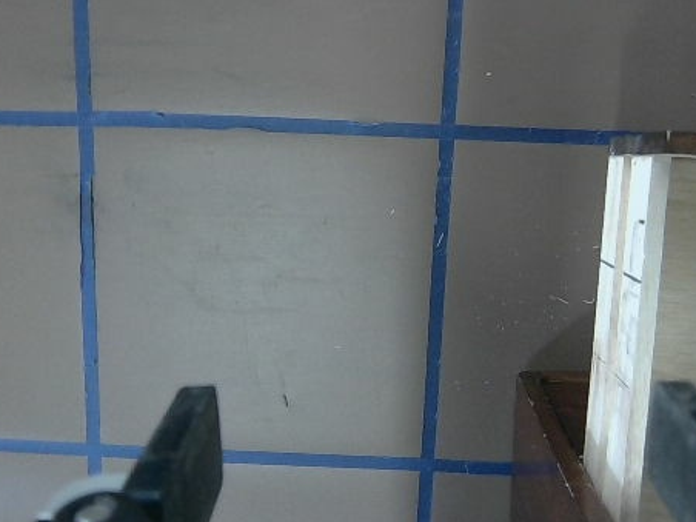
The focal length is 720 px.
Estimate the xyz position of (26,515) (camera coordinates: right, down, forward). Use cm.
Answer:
(-23.4, 18.5, 54.9)

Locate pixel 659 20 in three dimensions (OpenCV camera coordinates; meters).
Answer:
(0.199, -0.153, 0.442)

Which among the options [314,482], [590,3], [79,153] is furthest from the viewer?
[314,482]

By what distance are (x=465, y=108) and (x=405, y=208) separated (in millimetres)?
77

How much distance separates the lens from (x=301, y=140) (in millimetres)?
474

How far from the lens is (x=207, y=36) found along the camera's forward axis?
1.517ft

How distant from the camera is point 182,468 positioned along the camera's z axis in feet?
0.39

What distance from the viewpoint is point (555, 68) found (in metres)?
0.45

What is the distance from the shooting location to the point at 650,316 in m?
0.31

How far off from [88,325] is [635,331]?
0.36 m

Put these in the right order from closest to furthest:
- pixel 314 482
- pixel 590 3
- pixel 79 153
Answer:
pixel 590 3
pixel 79 153
pixel 314 482

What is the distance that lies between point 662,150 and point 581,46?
0.19m

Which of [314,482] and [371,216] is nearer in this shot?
[371,216]

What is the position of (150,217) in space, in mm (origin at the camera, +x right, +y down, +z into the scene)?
(-133, -29, 492)

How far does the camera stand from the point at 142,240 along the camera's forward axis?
49.6 cm

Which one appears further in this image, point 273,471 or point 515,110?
point 273,471

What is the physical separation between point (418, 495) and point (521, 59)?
0.31m

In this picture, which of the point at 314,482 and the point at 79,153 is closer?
the point at 79,153

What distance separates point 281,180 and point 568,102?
19.6 centimetres

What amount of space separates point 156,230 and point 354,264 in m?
0.14

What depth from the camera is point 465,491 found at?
524mm

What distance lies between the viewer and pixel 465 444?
51.5cm

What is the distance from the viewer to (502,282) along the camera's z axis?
48.7 centimetres
